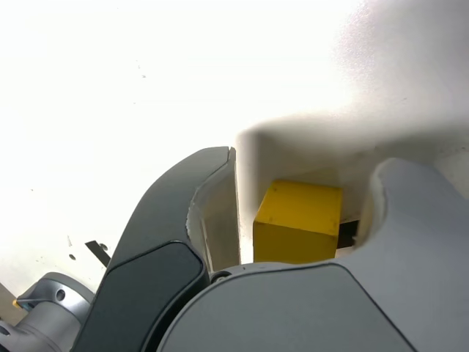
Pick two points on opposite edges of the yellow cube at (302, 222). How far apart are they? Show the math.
Physical span ≈ 4.0 cm
Edges: (254, 220), (338, 225)
Apparent span = √((338 - 254)² + (225 - 220)²) = 84 px
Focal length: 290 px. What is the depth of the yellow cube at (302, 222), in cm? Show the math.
Depth = focal length · physical span / apparent span = 290 · 4.0 / 84 = 13.8 cm
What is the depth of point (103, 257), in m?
0.289
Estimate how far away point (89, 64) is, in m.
0.175
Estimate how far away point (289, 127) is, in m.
0.152
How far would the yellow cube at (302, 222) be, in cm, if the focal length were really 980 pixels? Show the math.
Depth = focal length · physical span / apparent span = 980 · 4.0 / 84 = 46.7 cm
